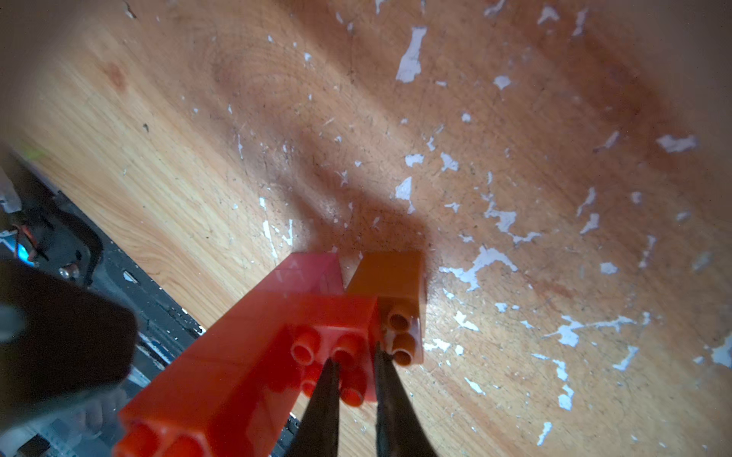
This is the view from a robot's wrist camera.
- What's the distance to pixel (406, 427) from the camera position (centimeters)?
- Roughly 6cm.
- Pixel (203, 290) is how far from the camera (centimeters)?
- 19cm from the camera.
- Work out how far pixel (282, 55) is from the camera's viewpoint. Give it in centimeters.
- It's 13cm away.
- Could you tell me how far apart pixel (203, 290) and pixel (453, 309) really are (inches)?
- Approximately 7in.
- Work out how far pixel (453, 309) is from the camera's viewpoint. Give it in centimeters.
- Roughly 14cm from the viewpoint.
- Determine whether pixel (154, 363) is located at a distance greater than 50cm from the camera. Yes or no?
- No.
